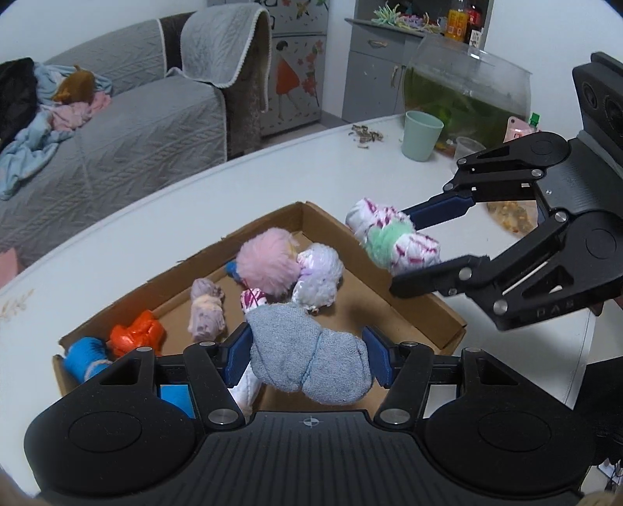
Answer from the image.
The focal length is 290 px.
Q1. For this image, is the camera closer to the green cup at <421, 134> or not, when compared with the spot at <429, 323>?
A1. no

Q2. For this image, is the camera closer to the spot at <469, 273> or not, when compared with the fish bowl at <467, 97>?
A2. yes

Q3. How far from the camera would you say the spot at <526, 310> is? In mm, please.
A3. The camera is 106 mm from the spot at <526, 310>.

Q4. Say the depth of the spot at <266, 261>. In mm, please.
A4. 257 mm.

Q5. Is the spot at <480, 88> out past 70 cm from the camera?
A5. no

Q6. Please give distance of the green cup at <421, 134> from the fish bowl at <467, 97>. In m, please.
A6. Around 0.118 m, point to point.

